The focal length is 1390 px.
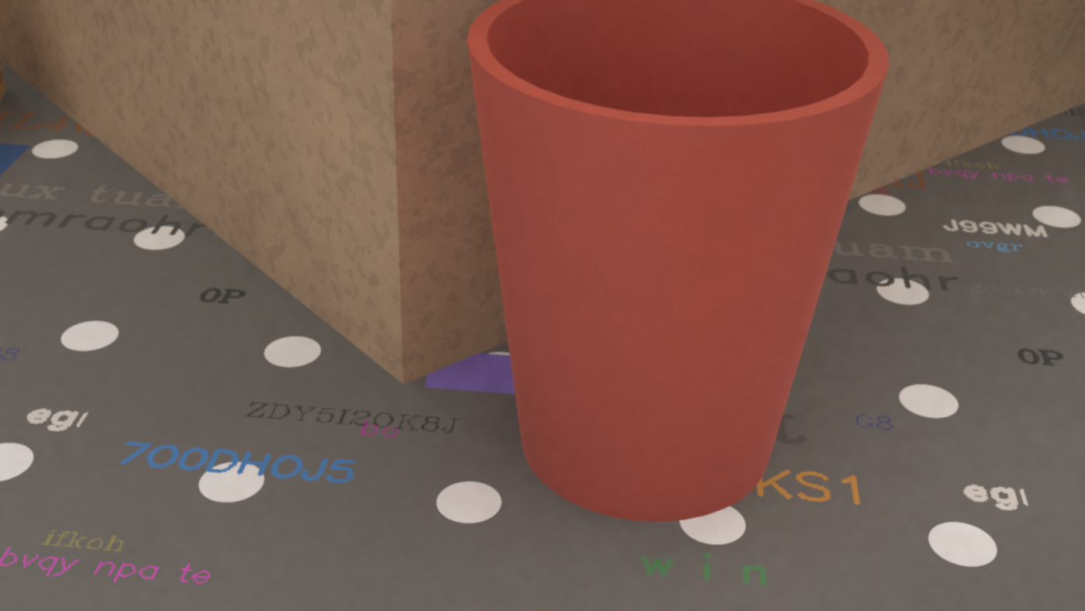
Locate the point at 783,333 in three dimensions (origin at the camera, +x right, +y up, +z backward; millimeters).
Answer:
(39, -4, -222)

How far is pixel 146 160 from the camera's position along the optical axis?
0.344 m

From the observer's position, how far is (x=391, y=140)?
247 mm

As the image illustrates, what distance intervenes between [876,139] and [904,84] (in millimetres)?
15

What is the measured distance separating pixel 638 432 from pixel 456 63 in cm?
7.4

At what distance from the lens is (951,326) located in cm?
29.7

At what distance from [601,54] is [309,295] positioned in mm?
87

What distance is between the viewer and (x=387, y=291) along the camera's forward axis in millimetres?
266

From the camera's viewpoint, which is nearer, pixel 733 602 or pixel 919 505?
pixel 733 602

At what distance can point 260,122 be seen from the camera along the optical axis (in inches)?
11.28

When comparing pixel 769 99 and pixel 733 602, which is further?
pixel 769 99

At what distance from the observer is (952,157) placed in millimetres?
370

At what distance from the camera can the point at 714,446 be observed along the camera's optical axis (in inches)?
9.08

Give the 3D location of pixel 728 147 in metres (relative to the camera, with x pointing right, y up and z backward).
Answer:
(0.026, 0.022, -0.193)

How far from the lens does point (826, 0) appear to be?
307 mm

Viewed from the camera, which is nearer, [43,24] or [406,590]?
[406,590]

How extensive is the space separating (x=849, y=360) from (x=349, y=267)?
10.4 cm
